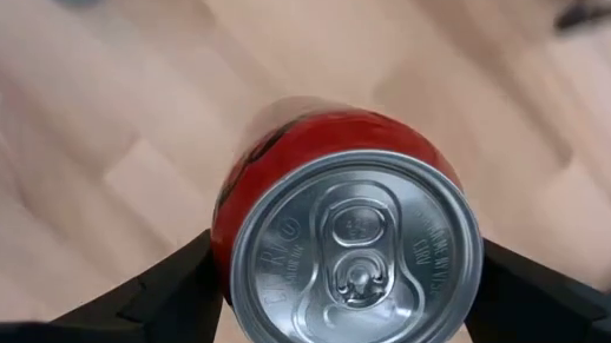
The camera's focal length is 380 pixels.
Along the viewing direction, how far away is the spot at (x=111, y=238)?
Around 265mm
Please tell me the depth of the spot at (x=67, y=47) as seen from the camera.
Around 249mm
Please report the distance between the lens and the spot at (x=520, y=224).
Around 303mm
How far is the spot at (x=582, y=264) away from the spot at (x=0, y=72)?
Around 456mm
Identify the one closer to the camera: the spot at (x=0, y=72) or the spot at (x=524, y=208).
The spot at (x=0, y=72)
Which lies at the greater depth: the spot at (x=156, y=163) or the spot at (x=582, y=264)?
The spot at (x=582, y=264)
